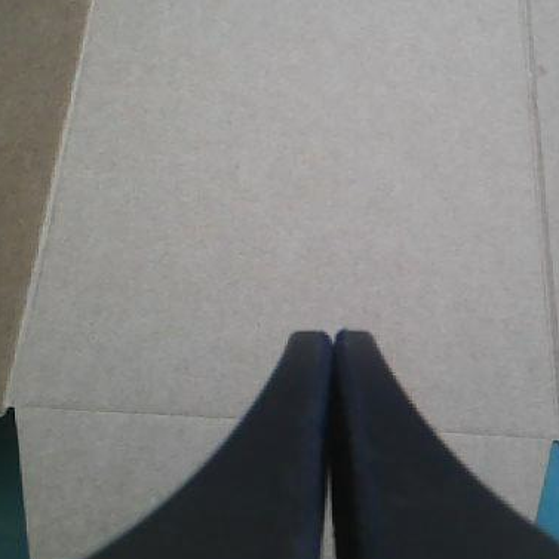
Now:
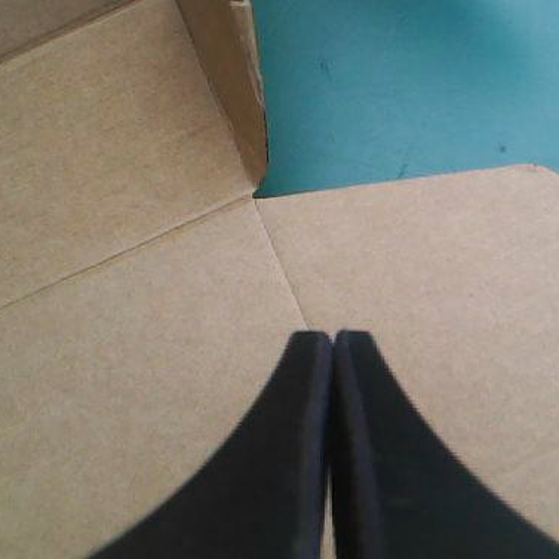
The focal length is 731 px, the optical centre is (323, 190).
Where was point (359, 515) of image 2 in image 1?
on the gripper
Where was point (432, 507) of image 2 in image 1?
on the gripper
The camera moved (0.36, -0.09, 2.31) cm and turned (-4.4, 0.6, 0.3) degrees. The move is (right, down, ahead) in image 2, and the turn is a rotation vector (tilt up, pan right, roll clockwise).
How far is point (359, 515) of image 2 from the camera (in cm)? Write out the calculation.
Match in image 1: it moves with the camera, so can't triangulate
Depth ≈ 7.1 cm
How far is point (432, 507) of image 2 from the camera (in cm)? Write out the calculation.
Match in image 1: it moves with the camera, so can't triangulate
Depth ≈ 7.2 cm
